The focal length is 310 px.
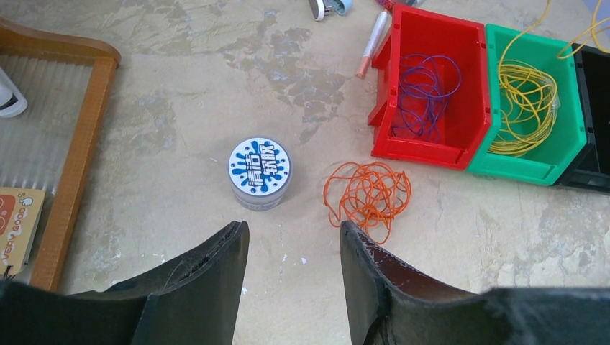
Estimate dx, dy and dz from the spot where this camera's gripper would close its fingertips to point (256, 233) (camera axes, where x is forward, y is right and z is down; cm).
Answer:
(20.1, -5.2, 4.0)

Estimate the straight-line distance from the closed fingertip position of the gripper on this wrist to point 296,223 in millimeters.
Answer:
213

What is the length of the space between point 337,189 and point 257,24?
25.2cm

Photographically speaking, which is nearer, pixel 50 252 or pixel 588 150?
pixel 50 252

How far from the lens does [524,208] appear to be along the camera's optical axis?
41.0 cm

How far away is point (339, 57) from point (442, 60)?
14.2 centimetres

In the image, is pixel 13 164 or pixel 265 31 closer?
pixel 13 164

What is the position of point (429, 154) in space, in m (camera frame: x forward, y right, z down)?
(0.366, 0.142, -0.025)

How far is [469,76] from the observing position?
1.251 ft

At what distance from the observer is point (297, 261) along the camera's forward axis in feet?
1.141

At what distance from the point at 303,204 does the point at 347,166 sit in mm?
74

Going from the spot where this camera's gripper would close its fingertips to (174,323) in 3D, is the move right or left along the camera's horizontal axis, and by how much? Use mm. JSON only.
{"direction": "left", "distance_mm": 21}

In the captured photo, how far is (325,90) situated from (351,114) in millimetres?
47

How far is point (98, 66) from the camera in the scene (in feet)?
1.139

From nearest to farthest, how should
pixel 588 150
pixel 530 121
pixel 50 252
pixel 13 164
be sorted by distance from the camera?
pixel 50 252 → pixel 13 164 → pixel 588 150 → pixel 530 121

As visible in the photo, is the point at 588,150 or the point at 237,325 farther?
the point at 588,150

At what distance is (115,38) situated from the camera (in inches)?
15.19

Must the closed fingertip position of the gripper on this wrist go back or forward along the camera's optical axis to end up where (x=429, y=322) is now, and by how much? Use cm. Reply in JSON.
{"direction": "back", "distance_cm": 10.2}

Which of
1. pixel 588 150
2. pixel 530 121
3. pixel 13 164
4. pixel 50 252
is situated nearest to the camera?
pixel 50 252

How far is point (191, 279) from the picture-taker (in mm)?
77

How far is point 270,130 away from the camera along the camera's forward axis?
38.5cm

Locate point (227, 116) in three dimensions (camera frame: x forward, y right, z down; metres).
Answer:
(0.381, -0.101, -0.073)

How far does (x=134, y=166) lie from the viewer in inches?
13.69

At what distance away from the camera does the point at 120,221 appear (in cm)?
33.0

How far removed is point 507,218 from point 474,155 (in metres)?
0.109

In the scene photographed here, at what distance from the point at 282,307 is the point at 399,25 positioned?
0.345 meters

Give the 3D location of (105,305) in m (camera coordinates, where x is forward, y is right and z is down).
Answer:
(0.043, -0.029, 0.018)
